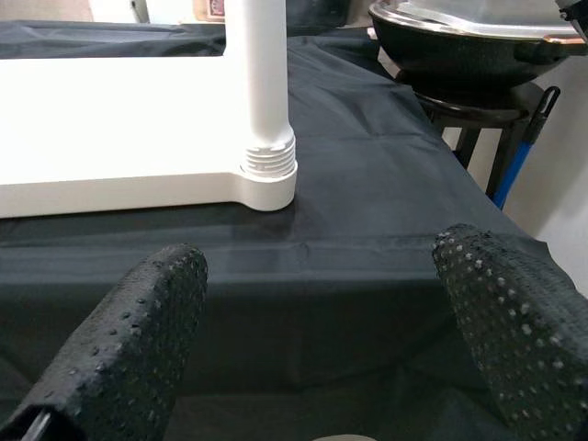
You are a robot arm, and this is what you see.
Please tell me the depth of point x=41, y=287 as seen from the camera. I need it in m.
0.296 m
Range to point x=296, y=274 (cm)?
30.9 cm
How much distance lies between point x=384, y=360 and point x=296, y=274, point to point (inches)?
6.1 in
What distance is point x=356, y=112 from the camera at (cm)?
55.1 cm
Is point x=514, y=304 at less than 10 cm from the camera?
Yep
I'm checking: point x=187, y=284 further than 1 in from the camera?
Yep
